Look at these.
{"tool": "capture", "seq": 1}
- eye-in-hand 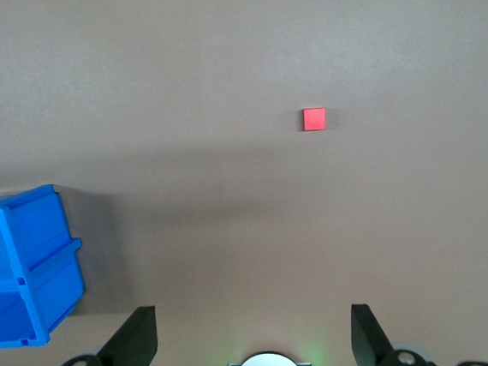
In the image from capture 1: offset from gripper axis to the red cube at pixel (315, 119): right by 8.1 cm and up by 13.3 cm
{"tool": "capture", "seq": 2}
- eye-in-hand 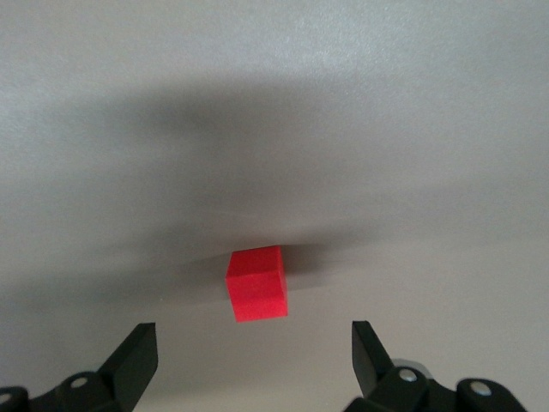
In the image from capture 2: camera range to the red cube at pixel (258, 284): 21.1 cm
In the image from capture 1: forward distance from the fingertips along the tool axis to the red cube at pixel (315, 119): 41.1 cm
